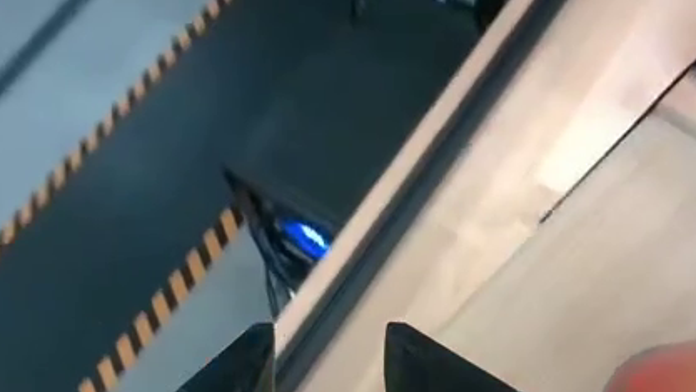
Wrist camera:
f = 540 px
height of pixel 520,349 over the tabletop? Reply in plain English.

Relative to the tabletop, the height of pixel 520,349 is 0.0 cm.

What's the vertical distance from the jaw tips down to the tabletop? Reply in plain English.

To bring its tips level with the tabletop, the hand must descend 10.8 cm.

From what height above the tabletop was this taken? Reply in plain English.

The lens's height over the tabletop is 21.8 cm.

